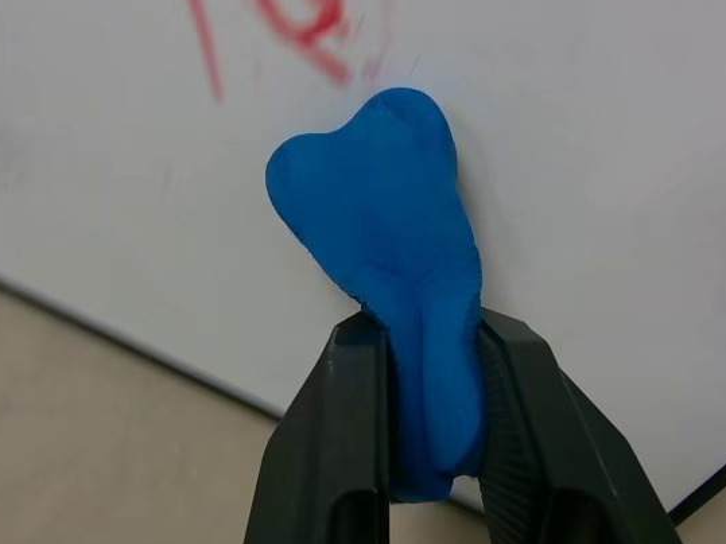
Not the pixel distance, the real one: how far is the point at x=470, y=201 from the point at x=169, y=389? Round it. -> approximately 10 cm
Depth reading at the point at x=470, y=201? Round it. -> approximately 10 cm
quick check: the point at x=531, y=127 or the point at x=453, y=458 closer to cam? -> the point at x=453, y=458
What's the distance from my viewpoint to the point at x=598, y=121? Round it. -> approximately 10 cm
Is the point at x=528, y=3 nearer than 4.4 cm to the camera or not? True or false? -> false
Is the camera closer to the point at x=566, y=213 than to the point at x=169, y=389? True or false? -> true
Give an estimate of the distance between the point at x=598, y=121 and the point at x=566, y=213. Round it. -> approximately 2 cm
